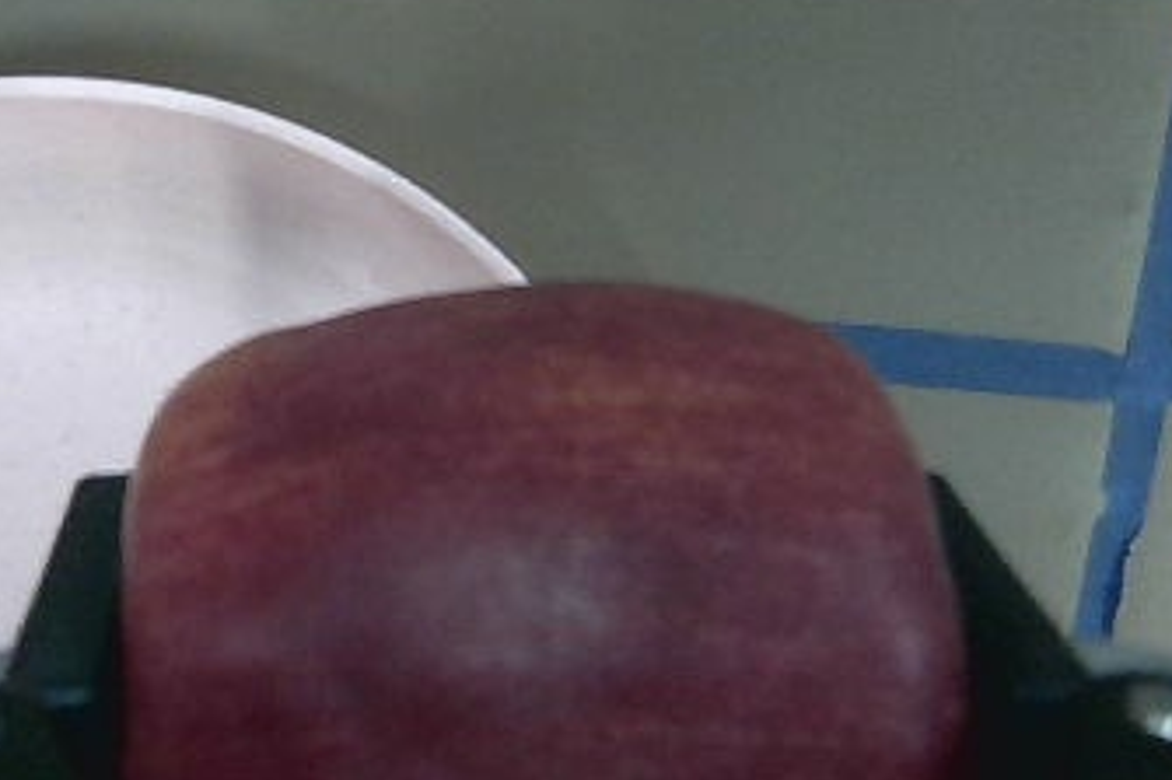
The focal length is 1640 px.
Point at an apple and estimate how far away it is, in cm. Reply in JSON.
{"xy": [547, 634], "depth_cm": 11.5}
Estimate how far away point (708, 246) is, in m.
0.274
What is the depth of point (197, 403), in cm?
13.5
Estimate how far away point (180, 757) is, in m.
0.116
